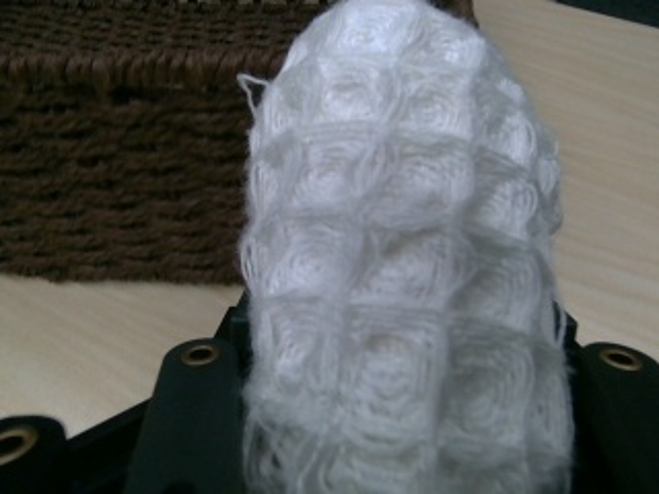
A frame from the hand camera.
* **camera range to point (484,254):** 7 cm
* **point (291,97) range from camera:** 8 cm
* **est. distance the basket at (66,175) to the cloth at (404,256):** 15 cm
